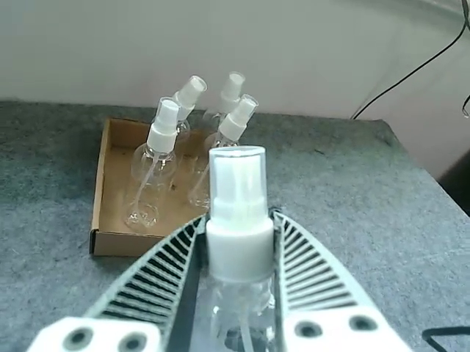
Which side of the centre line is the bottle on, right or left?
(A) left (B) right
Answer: A
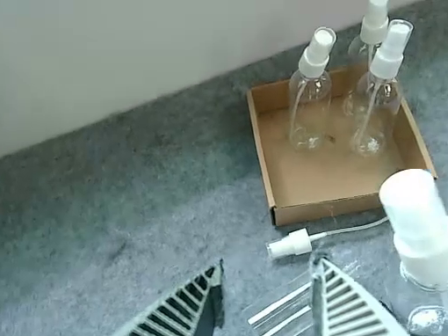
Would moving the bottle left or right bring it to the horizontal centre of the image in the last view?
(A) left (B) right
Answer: A
